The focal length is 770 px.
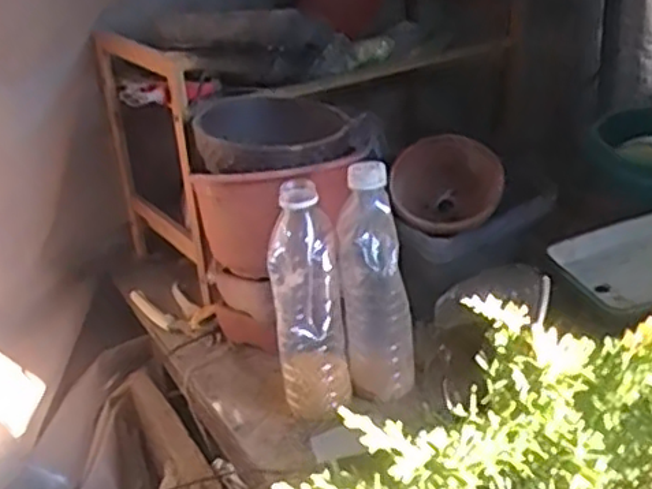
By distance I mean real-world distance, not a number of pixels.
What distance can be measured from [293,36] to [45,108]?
0.937ft

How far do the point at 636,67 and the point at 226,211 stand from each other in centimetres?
57.6

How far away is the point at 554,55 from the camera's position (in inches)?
41.40

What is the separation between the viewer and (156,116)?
1040 mm

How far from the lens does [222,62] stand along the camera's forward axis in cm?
78.4

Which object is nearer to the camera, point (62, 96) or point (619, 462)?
point (619, 462)

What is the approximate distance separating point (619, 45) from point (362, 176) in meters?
0.538

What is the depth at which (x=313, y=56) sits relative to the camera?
32.88 inches

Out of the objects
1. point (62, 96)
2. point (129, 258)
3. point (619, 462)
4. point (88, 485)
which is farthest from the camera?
point (129, 258)

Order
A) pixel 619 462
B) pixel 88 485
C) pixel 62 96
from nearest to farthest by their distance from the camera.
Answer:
1. pixel 619 462
2. pixel 88 485
3. pixel 62 96

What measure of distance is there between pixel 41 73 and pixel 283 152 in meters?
0.321

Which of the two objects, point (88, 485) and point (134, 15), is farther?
point (134, 15)

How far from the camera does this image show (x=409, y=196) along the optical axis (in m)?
0.777

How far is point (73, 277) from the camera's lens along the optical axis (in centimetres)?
95.3

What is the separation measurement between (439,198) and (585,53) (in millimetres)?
398

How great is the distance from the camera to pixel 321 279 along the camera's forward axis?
645 mm

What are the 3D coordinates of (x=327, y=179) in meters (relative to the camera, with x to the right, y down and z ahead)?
(0.001, -0.054, 0.649)

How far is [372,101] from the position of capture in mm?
1083

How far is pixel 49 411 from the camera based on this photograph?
0.812 meters

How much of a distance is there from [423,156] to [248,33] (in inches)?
8.47

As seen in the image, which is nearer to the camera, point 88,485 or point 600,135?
point 88,485

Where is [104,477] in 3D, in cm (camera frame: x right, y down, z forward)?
(-23.1, 24.3, 78.9)

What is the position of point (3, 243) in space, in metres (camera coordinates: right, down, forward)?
(-0.356, -0.001, 0.849)
